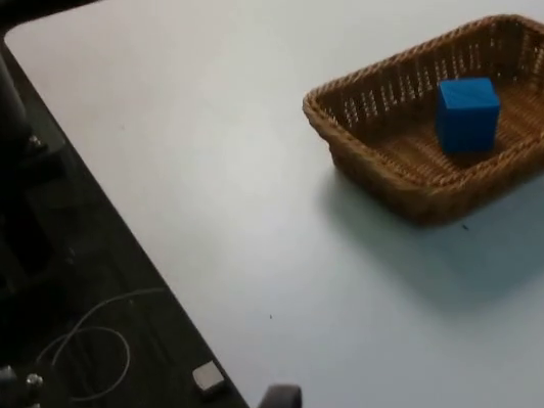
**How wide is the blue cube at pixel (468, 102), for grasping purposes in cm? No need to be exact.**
about 6 cm

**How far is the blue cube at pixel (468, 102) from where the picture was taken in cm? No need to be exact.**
about 58 cm

